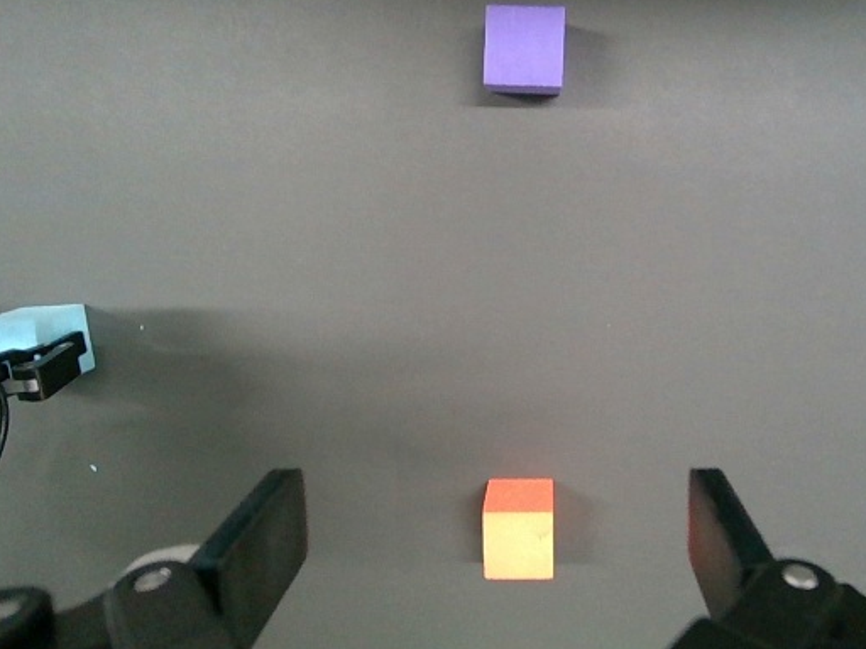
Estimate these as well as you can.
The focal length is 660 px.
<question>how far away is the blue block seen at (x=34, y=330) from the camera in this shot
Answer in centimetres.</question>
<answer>Maybe 55.0 cm.</answer>
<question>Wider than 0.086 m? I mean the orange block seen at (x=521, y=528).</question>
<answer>no</answer>
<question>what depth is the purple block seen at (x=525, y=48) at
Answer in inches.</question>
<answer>Close to 19.8 in.</answer>
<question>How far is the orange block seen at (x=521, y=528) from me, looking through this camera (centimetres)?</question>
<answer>I'd say 55.6 cm.</answer>
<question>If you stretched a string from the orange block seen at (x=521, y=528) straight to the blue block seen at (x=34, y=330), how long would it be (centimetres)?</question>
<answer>Straight line: 44.6 cm.</answer>
